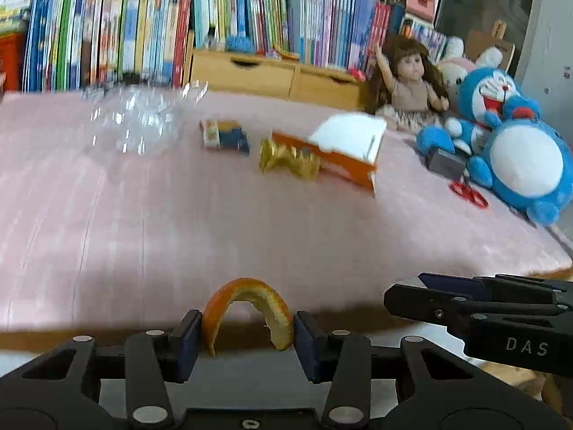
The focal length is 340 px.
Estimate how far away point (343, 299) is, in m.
0.227
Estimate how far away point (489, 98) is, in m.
0.508
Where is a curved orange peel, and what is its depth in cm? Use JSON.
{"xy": [253, 291], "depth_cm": 14.7}
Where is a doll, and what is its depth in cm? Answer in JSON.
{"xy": [407, 85], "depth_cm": 66.5}
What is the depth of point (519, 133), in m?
0.432
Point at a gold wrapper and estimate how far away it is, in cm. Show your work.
Pixel: (300, 162)
Opposite edges: (260, 154), (320, 164)
Size in pixels = sqrt((320 - 260)**2 + (164 - 154)**2) = 61 px
True size ~ 6.7 cm
Depth = focal length * true size / size in pixels = 340 * 6.7 / 61 = 37.3 cm
